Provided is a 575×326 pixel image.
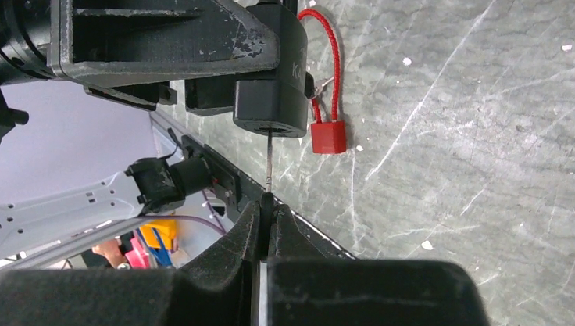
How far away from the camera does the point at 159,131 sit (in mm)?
798

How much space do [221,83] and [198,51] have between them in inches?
2.45

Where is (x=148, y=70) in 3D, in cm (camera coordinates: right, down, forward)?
(-5.4, -3.5, 13.0)

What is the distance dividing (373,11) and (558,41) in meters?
0.128

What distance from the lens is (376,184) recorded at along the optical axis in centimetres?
32.6

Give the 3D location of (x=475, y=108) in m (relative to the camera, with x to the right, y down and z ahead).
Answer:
(0.129, -0.038, 0.233)

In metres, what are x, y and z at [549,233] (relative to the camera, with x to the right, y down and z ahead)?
(0.172, 0.046, 0.222)

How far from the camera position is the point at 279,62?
0.130 metres

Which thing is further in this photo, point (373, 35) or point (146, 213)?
point (146, 213)

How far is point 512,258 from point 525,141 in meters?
0.089

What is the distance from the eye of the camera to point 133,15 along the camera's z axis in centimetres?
13.0

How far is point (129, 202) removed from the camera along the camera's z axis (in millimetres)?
497

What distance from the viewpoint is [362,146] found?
0.325 metres

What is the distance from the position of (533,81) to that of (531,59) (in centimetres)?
1.3

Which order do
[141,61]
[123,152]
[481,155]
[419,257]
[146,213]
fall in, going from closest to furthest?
[141,61], [481,155], [419,257], [146,213], [123,152]

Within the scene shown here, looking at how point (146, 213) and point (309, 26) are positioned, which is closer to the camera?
point (309, 26)

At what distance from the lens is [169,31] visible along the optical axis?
5.33 inches

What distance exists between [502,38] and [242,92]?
17.5 cm

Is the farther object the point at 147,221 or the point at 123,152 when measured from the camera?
the point at 147,221

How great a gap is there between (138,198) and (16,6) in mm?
378

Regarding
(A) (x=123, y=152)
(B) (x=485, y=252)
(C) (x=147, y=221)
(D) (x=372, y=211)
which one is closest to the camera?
(B) (x=485, y=252)

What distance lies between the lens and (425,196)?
0.288 m

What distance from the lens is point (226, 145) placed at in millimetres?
556
